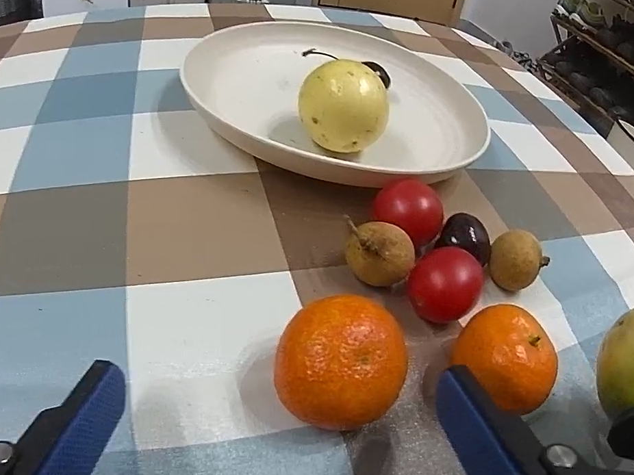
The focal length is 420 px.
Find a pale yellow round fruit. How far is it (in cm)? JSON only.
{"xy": [342, 96], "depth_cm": 19.5}
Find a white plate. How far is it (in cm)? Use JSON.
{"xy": [243, 74], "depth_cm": 27.3}
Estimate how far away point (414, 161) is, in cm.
23.5
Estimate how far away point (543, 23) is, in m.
1.53
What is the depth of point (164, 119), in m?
0.24
